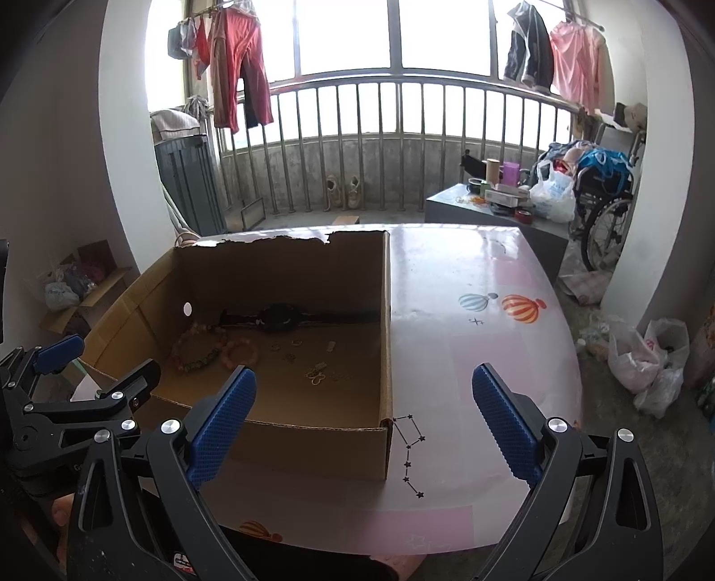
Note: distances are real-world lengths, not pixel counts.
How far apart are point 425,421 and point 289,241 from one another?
233 mm

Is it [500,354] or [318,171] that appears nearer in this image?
[500,354]

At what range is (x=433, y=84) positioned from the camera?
1.41m

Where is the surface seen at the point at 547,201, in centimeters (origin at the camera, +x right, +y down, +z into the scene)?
(67.9, -32.3, 78.0)

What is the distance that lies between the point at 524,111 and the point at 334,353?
208.4 cm

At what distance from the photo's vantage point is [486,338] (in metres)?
0.30

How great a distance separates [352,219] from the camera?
1.40m

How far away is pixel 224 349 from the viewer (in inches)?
11.81

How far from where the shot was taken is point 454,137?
1618 millimetres

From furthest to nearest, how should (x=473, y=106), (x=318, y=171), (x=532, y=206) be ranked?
(x=318, y=171) → (x=473, y=106) → (x=532, y=206)

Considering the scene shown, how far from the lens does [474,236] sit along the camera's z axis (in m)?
0.52

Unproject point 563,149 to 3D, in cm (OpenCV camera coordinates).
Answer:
(112.2, -78.5, 105.1)

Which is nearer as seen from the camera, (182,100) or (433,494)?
(433,494)

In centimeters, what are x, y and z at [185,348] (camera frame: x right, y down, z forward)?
(-22.7, 7.6, 30.8)

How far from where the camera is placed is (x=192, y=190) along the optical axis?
48.09 inches

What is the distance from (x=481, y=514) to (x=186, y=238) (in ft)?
4.48

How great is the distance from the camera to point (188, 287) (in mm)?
347

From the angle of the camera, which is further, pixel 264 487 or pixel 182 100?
pixel 182 100

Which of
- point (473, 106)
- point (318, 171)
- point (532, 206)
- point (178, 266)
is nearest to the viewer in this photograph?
point (178, 266)

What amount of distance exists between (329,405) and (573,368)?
0.28 m

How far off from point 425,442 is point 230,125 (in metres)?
1.61

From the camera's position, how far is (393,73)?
4.921ft

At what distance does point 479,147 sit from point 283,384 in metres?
1.98
